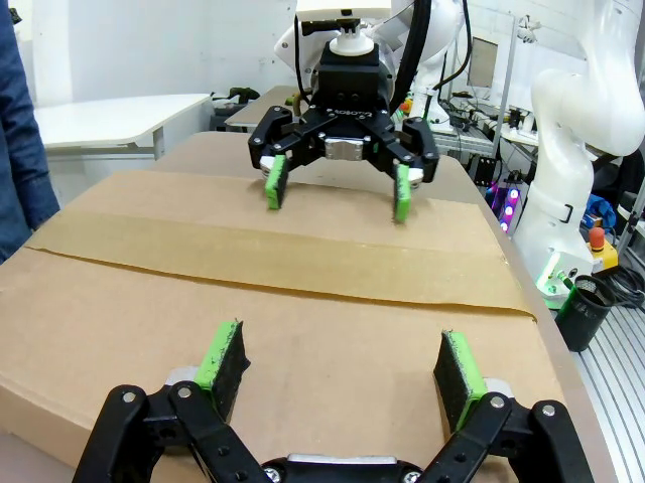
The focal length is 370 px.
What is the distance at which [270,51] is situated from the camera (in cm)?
280.0

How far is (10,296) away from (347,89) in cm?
29.2

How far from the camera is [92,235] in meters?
0.218

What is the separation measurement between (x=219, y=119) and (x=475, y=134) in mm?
2113

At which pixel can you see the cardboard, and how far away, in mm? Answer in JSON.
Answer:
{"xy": [150, 292], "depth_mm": 179}

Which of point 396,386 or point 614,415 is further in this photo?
point 614,415

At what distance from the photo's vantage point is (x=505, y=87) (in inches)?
54.06

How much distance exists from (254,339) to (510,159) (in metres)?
2.133

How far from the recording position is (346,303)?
0.186m

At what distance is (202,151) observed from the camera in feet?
2.246

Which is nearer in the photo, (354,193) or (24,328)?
(24,328)

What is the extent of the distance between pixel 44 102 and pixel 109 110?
606mm

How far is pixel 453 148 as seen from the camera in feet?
5.002

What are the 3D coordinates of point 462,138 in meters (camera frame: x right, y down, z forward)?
(0.618, -0.482, 1.499)

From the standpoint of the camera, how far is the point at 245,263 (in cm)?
20.8

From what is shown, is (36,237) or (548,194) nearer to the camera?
(36,237)

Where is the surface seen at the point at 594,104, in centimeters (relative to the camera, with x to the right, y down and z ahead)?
(39.7, -20.9, 40.1)

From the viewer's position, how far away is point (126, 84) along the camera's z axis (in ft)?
5.569
